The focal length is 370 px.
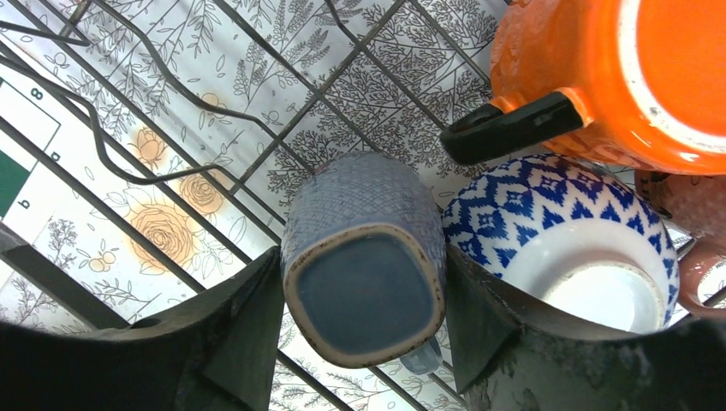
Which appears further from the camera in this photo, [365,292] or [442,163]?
[442,163]

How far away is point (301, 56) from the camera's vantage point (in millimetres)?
198

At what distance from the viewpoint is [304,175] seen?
0.701 ft

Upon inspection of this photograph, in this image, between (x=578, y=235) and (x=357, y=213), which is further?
(x=578, y=235)

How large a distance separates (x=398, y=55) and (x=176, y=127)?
131mm

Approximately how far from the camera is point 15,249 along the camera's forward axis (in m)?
0.12

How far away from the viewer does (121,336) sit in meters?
0.06

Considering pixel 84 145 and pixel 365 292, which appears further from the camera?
pixel 84 145

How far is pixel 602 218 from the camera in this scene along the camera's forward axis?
14.4cm

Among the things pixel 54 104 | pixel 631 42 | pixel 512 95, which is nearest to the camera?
pixel 631 42

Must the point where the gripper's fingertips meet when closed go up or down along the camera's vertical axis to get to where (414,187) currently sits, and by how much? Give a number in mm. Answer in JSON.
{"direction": "up", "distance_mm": 26}

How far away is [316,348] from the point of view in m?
0.11

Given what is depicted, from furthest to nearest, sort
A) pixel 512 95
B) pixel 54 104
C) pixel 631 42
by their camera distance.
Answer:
pixel 54 104
pixel 512 95
pixel 631 42

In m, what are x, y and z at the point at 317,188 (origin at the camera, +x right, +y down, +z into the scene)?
(-0.017, -0.007, 0.128)

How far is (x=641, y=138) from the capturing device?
98 millimetres

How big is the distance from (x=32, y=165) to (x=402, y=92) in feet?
0.73

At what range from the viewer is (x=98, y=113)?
0.21 meters

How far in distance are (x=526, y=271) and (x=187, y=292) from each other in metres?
0.20

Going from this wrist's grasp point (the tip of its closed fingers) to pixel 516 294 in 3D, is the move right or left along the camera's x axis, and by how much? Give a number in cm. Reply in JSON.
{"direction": "right", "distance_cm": 3.9}

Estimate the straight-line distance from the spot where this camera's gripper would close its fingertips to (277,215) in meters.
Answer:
0.09

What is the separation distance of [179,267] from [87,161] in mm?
81

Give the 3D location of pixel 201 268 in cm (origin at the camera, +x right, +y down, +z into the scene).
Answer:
(-10.3, 3.6, 22.9)

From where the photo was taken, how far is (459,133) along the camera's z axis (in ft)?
0.45

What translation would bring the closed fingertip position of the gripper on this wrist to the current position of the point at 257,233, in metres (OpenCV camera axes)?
(-0.065, -0.004, 0.073)

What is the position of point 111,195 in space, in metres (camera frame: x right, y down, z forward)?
(-0.153, -0.009, 0.221)

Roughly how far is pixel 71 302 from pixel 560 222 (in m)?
0.18
